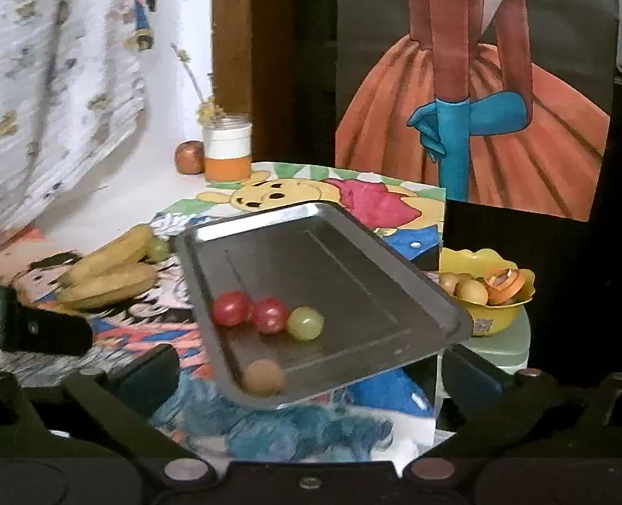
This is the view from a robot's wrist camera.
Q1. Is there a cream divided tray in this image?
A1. No

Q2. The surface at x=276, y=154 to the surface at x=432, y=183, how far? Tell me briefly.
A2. Roughly 0.332 m.

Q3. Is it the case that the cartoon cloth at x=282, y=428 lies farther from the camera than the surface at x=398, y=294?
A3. No

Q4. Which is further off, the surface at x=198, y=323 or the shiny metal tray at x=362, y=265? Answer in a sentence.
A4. The shiny metal tray at x=362, y=265 is deeper.

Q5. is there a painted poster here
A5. Yes

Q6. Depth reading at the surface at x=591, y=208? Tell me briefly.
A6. Estimated at 0.750 m.

